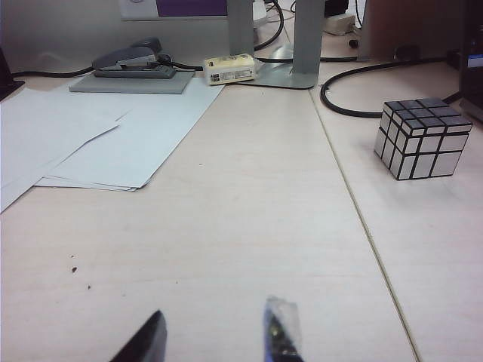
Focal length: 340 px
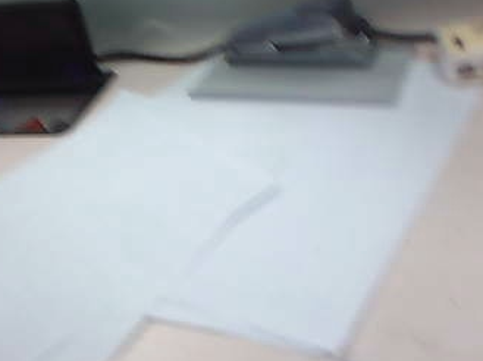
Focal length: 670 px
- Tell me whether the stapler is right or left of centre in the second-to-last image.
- left
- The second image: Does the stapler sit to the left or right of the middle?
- right
